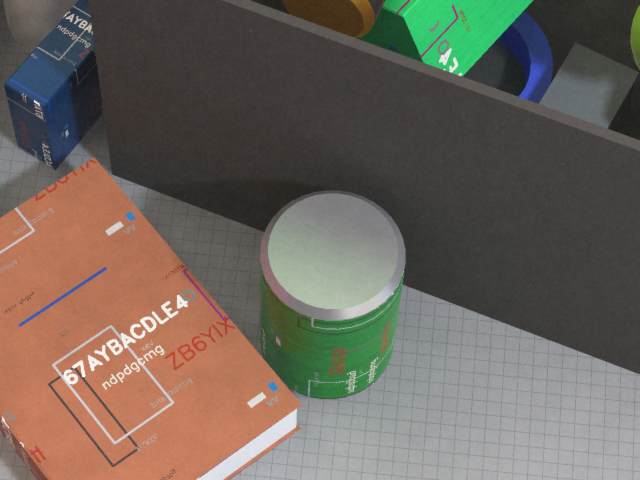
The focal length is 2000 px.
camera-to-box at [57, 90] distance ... 109.7 centimeters
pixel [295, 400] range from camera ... 105.4 centimeters
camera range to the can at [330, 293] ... 100.0 centimeters
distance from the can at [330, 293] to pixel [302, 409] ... 11.2 centimeters
